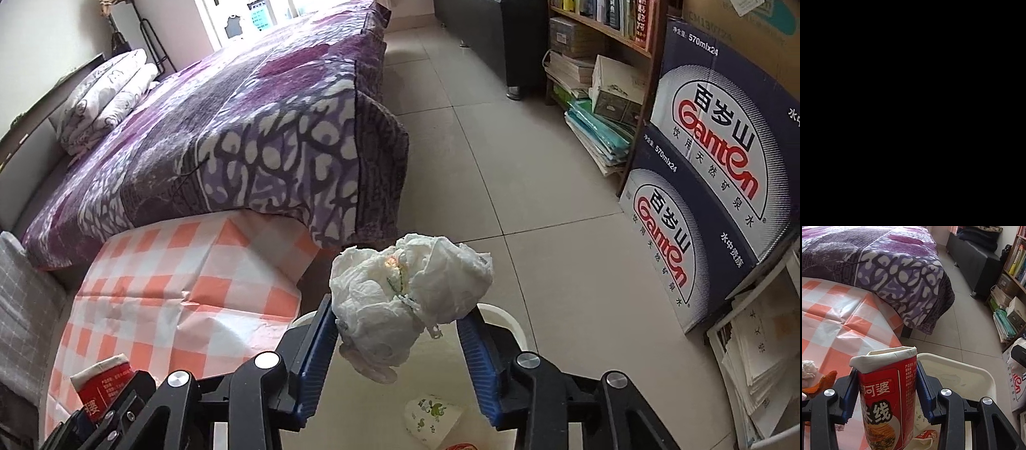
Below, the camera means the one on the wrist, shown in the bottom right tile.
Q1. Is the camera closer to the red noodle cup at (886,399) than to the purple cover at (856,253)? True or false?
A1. true

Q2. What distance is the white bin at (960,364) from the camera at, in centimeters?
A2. Depth: 30.6 cm.

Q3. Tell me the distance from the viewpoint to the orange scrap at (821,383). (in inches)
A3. Depth: 7.2 in.

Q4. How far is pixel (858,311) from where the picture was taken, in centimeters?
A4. Estimated at 33.3 cm.

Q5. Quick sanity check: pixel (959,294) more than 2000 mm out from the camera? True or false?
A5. false

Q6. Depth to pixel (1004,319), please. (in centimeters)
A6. The depth is 76.3 cm.

